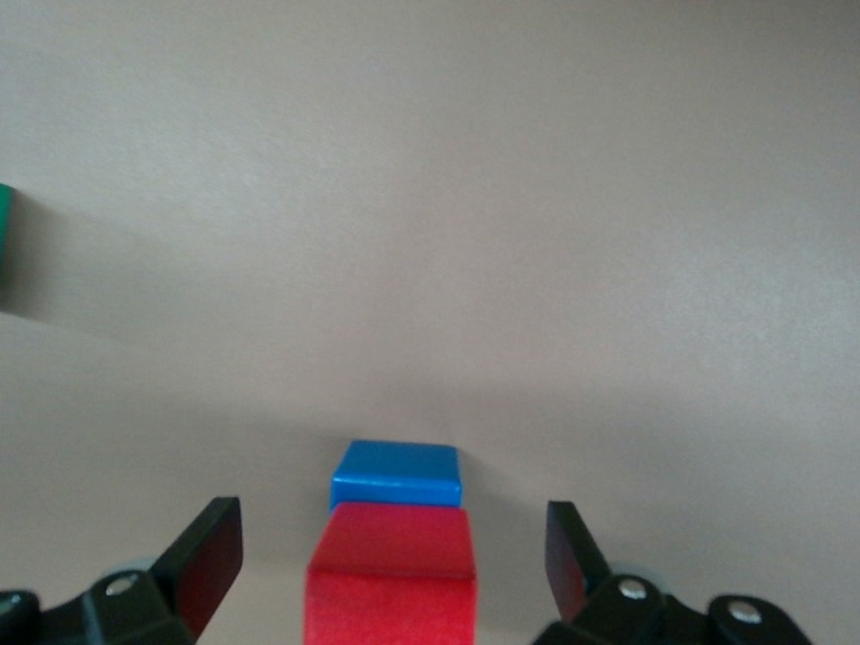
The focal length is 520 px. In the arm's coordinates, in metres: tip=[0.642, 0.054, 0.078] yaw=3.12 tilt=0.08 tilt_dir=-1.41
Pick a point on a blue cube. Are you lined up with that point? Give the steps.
Blue cube: at (397, 473)
Spot straight below the gripper: (405, 478)
Gap right in the picture ≈ -0.003 m
Gap up in the picture ≈ 0.001 m
Picture right, in the arm's axes = (cos(yaw), sin(yaw)) = (cos(3.12), sin(3.12)) = (-1.000, 0.022)
Picture up, in the arm's axes = (-sin(yaw), cos(yaw)) = (-0.022, -1.000)
Move = gap right × picture right + gap up × picture up = -0.003 × (-1.000, 0.022) + 0.001 × (-0.022, -1.000) = (0.003, -0.001) m
Target = tip + move = (0.642, 0.054) + (0.003, -0.001) = (0.645, 0.053) m
Distance to move = √(0.003² + (-0.001)²) = 0.003 m
Lined up (within 0.02 m)? 0.003 < 0.02, so yes
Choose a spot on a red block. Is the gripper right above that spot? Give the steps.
Red block: at (391, 571)
Spot straight below the gripper: (405, 478)
Gap right in the picture ≈ 0.000 m
Gap up in the picture ≈ -0.005 m
Picture right, in the arm's axes = (cos(yaw), sin(yaw)) = (cos(3.12), sin(3.12)) = (-1.000, 0.022)
Picture up, in the arm's axes = (-sin(yaw), cos(yaw)) = (-0.022, -1.000)
Move = gap right × picture right + gap up × picture up = 0.000 × (-1.000, 0.022) + (-0.005) × (-0.022, -1.000) = (0.000, 0.005) m
Target = tip + move = (0.642, 0.054) + (0.000, 0.005) = (0.642, 0.059) m
Distance to move = √(0.000² + 0.005²) = 0.005 m
Lined up (within 0.02 m)? 0.005 < 0.02, so yes
